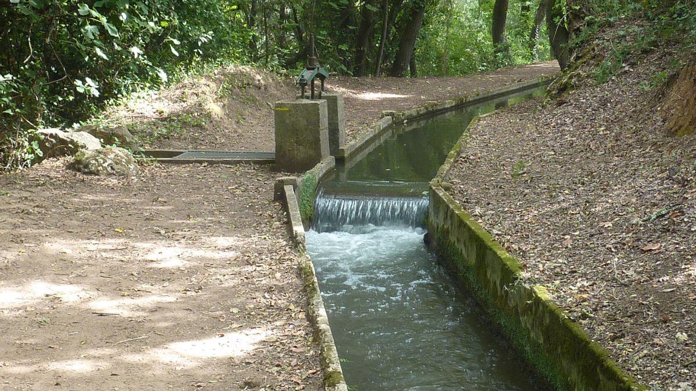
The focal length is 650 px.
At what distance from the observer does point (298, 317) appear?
5543 millimetres

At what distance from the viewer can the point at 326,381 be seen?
14.8 ft

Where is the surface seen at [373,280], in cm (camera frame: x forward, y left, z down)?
(828, -32, 107)

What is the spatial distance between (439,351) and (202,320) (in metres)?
2.39

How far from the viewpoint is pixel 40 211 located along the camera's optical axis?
317 inches

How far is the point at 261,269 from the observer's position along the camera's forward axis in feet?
21.8

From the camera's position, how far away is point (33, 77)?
10680 mm

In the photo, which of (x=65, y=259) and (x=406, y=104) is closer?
(x=65, y=259)

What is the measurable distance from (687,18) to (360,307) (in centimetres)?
670

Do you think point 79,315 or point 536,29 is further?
point 536,29

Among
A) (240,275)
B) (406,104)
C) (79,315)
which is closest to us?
(79,315)

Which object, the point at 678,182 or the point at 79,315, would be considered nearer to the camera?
the point at 79,315

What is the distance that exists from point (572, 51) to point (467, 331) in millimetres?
10243

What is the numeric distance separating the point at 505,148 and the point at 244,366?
751 centimetres

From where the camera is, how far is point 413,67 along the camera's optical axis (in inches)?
1062

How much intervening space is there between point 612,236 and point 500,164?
12.7ft

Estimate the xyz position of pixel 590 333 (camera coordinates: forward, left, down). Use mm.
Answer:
(4867, -1804, 1030)

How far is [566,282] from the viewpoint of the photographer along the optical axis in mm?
5773

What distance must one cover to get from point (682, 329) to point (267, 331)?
309cm

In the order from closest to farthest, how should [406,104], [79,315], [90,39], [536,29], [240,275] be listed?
[79,315], [240,275], [90,39], [406,104], [536,29]

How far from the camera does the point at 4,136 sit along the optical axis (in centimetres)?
990

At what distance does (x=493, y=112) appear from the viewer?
49.4 feet

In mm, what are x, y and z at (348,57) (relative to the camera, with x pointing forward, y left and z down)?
(23906, -32, -5040)
